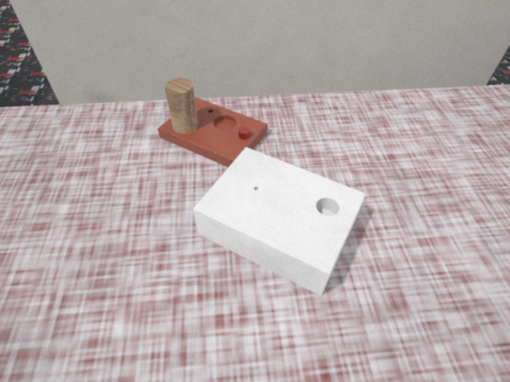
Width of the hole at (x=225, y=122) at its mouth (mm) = 27
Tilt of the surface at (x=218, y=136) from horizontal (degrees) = 0
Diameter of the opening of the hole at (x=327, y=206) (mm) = 20
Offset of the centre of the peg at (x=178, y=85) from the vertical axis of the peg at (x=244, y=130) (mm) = 70
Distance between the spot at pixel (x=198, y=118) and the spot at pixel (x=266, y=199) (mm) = 161
